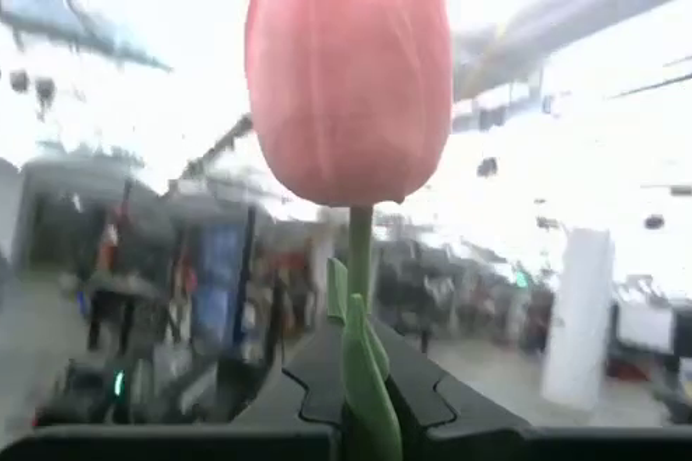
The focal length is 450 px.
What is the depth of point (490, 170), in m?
4.874
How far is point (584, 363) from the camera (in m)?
4.209
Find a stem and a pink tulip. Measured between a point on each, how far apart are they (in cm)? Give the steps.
Stem: pixel (362, 212), depth ≈ 8.5 cm
Pink tulip: pixel (349, 58), depth ≈ 7.6 cm
Offset across the image ≈ 2.5 cm
Depth offset = 8.5 − 7.6 = 0.9 cm
Distance = √(offset across the image² + depth offset²) = √(2.5² + 0.9²) = 2.7 cm
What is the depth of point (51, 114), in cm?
431.0
